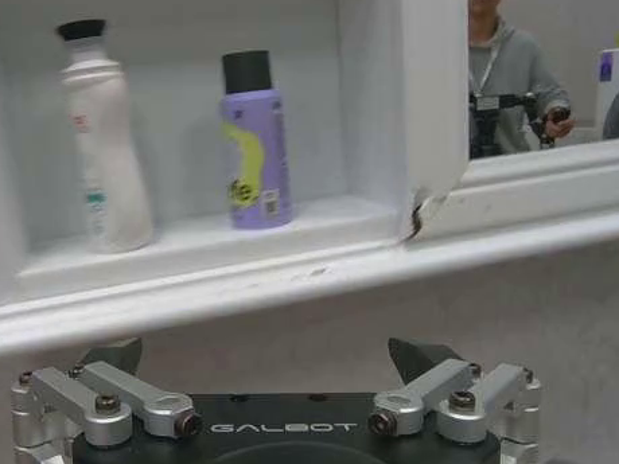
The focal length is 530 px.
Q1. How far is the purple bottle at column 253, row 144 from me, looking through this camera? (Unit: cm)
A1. 38.3 centimetres

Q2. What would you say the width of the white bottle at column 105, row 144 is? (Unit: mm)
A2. 37 millimetres

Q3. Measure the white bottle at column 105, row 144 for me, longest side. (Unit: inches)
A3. 6.1 inches

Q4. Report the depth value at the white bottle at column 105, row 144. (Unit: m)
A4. 0.358 metres

